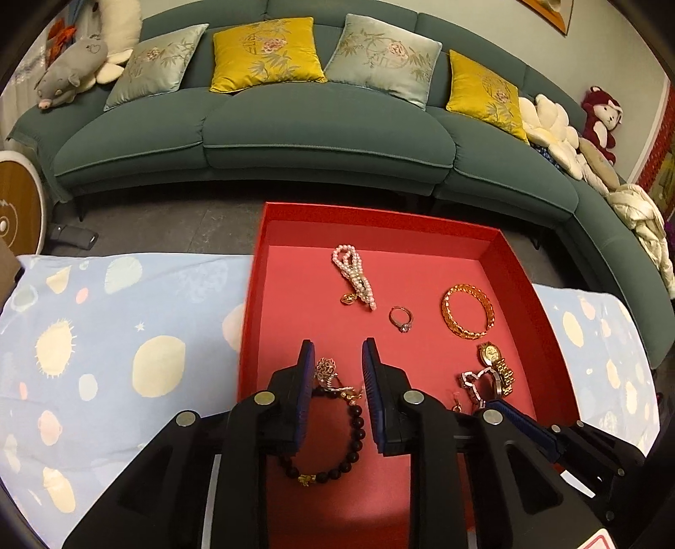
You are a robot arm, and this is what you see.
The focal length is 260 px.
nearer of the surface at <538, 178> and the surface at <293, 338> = The surface at <293, 338>.
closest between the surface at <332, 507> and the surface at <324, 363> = The surface at <332, 507>.
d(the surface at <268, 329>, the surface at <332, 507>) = 0.133 metres.
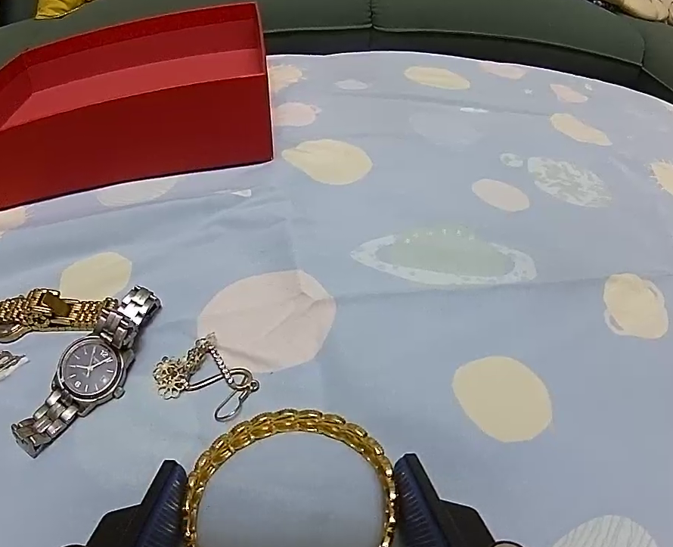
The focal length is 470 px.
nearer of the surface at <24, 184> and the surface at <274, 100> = The surface at <24, 184>.
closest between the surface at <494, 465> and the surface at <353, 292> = The surface at <494, 465>.
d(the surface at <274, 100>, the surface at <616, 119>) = 0.280 metres.
